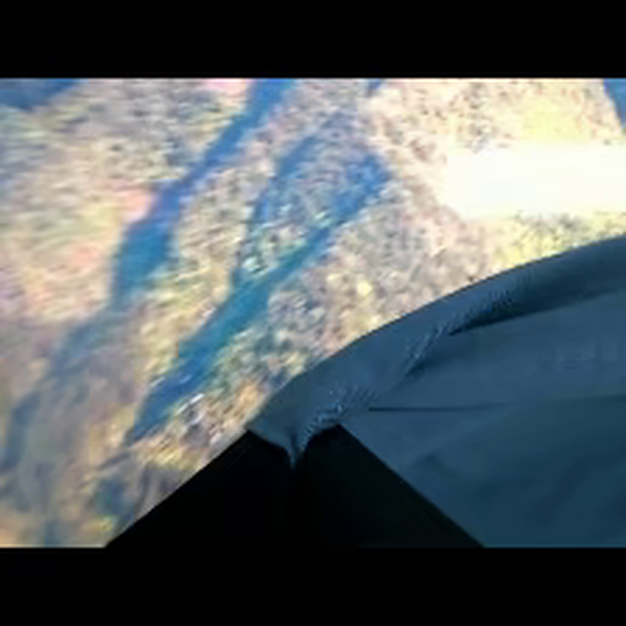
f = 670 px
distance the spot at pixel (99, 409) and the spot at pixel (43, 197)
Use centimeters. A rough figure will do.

Best guess: 15 cm.

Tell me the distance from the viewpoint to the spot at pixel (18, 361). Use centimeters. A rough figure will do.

45 cm or so.

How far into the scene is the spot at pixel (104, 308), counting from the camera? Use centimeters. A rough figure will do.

Depth: 45 cm.

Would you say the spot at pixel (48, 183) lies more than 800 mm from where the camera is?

No

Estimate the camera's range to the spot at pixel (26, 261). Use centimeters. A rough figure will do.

Maybe 45 cm.

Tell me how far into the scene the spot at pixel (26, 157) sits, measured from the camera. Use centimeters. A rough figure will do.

Approximately 46 cm.

